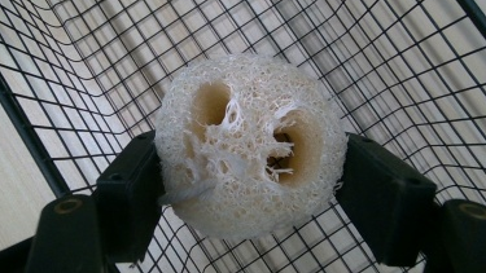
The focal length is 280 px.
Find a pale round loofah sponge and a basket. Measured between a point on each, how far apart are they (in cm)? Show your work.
Pale round loofah sponge: pixel (252, 137), depth ≈ 7.3 cm
Basket: pixel (82, 40), depth ≈ 17.5 cm
Difference in the image plane ≈ 11.1 cm
Depth difference = 17.5 − 7.3 = 10.2 cm
Straight-line distance = √(difference in the image plane² + depth difference²) = √(11.1² + 10.2²) = 15.1 cm
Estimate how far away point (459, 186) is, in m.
0.154
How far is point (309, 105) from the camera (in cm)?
7.5
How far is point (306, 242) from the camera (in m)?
0.162
